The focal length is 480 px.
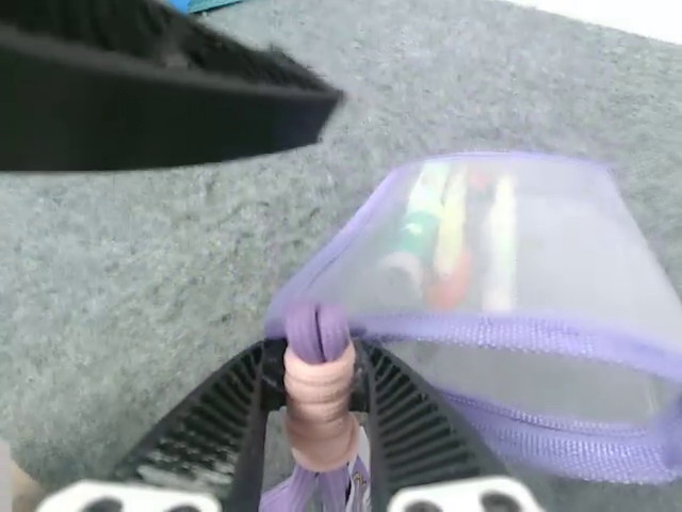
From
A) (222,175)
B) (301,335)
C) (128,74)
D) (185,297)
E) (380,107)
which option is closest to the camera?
(128,74)

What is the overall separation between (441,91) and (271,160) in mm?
146

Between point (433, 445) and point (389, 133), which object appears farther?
point (389, 133)

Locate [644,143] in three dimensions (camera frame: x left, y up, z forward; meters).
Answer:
(-0.196, 0.076, 0.324)

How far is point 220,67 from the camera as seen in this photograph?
0.125 m

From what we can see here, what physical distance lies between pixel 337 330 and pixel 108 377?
7.40 inches

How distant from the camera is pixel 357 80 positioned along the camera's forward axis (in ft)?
1.286

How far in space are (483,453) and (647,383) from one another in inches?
7.23

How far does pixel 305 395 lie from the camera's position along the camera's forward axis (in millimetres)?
105

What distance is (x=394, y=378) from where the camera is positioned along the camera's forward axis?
10.8 centimetres

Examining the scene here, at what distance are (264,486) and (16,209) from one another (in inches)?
10.21

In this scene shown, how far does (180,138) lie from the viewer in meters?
0.095

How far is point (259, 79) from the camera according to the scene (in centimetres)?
13.1

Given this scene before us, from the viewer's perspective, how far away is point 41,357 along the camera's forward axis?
25.5 centimetres

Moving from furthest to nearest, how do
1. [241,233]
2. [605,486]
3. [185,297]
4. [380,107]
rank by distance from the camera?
[380,107] > [241,233] > [185,297] > [605,486]

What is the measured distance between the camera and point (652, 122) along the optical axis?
0.337 metres

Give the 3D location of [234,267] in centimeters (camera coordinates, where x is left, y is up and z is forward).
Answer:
(6.9, -0.6, 28.4)

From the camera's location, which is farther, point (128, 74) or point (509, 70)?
point (509, 70)

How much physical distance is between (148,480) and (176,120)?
0.205 ft

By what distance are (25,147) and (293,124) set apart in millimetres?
73

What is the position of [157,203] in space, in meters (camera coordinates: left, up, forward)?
(0.130, 0.036, 0.322)

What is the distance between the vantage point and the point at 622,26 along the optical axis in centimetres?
40.8

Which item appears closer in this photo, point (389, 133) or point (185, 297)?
point (185, 297)
